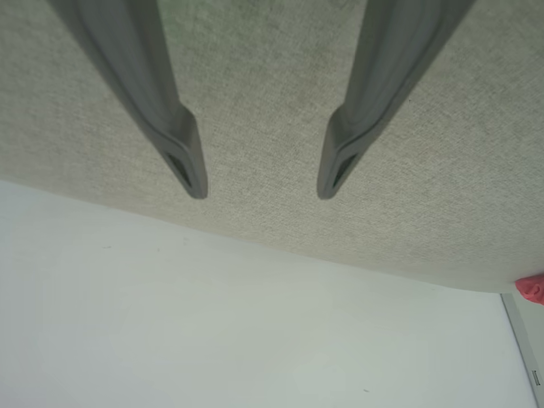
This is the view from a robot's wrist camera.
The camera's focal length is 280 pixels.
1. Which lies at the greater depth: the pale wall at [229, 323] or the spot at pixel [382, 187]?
the pale wall at [229, 323]
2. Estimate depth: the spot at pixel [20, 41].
4.5 inches
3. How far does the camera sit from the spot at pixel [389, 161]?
6.8 inches
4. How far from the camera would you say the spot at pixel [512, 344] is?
31.1 inches
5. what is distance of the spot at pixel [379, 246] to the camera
11.7 inches
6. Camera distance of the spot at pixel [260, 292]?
19.7 inches
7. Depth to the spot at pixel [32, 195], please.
15.7 inches
